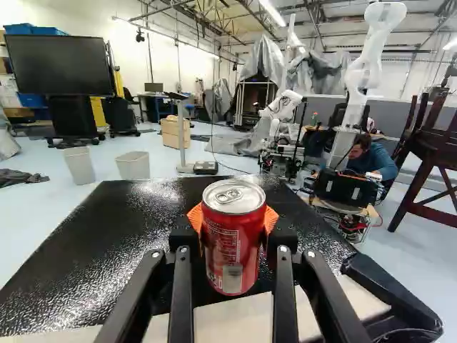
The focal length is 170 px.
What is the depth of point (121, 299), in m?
0.092
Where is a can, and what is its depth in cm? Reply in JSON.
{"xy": [240, 244], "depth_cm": 15.0}
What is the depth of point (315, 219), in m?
0.336
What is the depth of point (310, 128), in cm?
265.7
